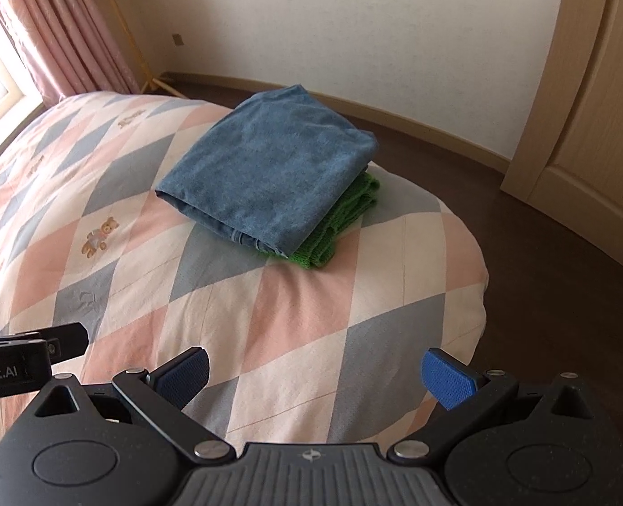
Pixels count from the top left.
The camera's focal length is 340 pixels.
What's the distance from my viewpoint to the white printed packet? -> Not visible
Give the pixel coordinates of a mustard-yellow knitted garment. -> Mustard-yellow knitted garment not found
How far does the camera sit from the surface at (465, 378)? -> Around 9.0 centimeters
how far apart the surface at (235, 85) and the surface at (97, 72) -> Around 85.0 centimeters
